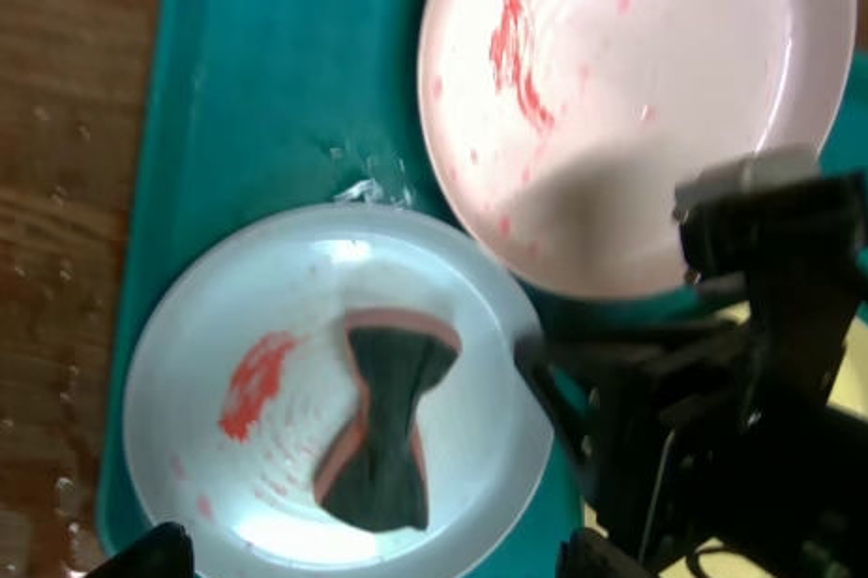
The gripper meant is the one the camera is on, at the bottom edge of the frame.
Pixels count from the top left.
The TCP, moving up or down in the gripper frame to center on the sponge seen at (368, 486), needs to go 9cm down.
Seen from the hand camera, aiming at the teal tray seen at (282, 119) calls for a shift up.
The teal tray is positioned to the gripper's left.
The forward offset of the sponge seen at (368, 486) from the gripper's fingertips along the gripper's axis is 13cm.
